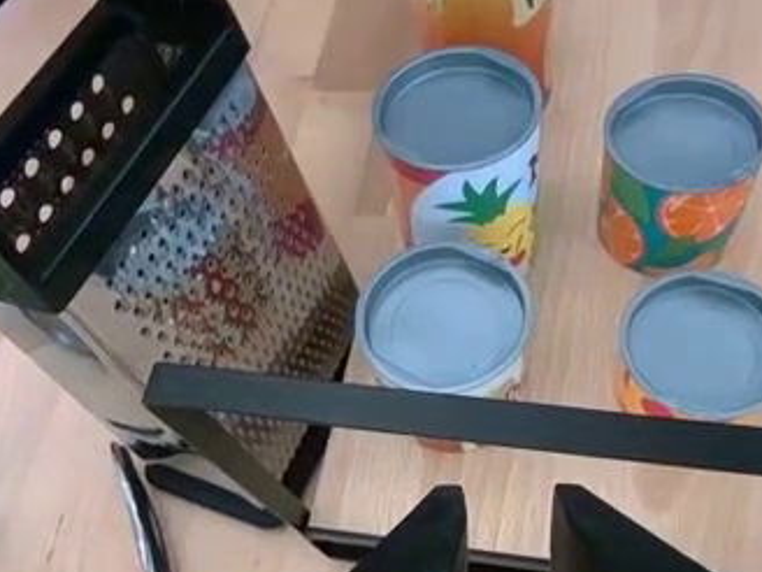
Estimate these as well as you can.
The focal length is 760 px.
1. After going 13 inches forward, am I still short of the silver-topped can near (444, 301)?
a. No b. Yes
a.
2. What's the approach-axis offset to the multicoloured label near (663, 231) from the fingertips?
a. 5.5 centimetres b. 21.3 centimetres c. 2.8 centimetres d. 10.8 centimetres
b.
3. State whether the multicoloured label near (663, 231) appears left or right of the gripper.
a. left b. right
b.
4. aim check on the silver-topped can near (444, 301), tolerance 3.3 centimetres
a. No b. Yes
b.
